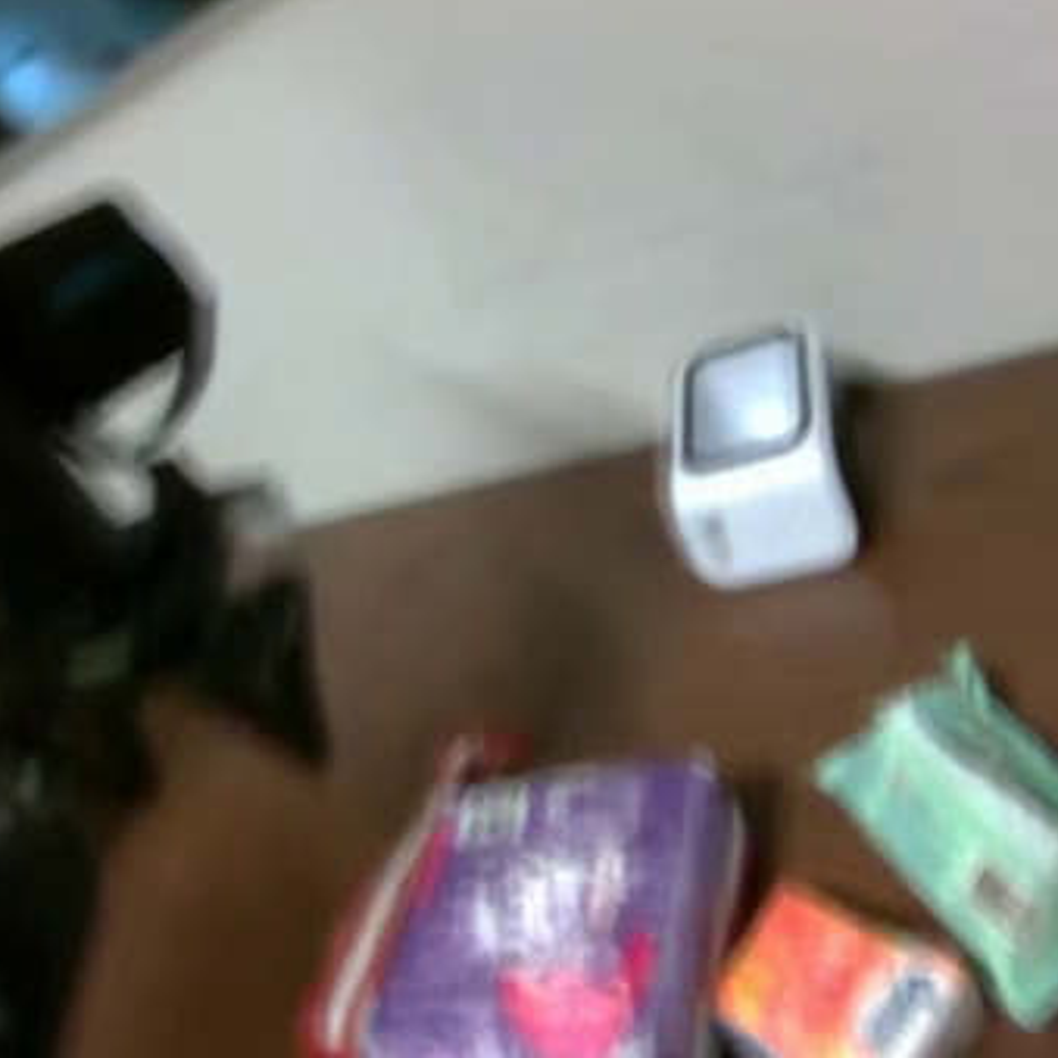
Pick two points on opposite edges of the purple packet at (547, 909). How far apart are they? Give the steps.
Actual span ≈ 12.3 cm
Edge pixels: (410, 909), (731, 909)
Apparent span = 731 - 410 = 321 px
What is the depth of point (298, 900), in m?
0.516
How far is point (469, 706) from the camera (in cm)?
57.4
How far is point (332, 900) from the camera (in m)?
0.504
